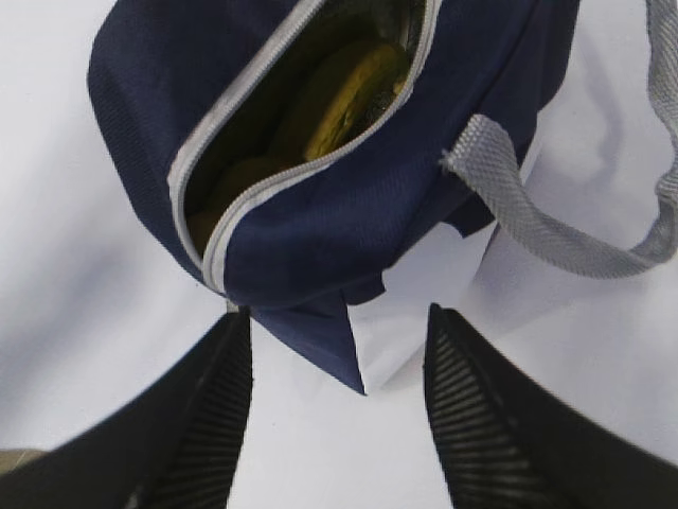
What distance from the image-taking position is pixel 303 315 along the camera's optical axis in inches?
9.40

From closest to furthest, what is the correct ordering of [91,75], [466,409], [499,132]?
1. [466,409]
2. [499,132]
3. [91,75]

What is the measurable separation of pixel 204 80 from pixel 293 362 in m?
0.207

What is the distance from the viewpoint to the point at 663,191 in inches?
8.72

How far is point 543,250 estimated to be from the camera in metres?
0.184

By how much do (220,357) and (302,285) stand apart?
7.6 centimetres

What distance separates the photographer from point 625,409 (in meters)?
0.306

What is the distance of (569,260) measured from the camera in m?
0.192

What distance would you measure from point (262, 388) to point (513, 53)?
254mm

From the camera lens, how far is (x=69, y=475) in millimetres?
62

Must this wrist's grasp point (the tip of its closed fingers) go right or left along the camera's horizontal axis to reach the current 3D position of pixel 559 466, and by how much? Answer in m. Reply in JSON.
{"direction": "right", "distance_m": 0.028}

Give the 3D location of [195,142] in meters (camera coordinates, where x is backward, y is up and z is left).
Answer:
(-0.179, 0.032, 0.050)

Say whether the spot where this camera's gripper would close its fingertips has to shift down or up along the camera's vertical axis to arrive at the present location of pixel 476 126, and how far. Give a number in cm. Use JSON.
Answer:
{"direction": "up", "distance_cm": 5.6}

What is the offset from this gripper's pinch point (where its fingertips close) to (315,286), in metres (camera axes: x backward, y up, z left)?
(-0.046, 0.009, 0.007)

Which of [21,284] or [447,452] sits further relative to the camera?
[21,284]

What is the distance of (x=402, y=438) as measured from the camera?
31.2cm

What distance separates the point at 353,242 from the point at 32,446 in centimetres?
29.9

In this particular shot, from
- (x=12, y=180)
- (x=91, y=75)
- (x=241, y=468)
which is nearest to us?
(x=91, y=75)

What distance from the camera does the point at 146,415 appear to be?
0.077 metres

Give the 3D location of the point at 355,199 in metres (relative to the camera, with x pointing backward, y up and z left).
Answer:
(-0.155, 0.011, -0.004)

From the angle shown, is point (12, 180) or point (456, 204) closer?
point (456, 204)

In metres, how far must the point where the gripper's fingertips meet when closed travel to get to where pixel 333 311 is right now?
0.102

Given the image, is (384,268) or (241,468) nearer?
(384,268)

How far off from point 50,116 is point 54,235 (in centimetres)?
11.6

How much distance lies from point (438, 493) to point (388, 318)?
0.123 m

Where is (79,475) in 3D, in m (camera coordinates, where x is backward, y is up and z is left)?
(-0.062, -0.028, 0.031)

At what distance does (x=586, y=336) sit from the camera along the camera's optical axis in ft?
1.069
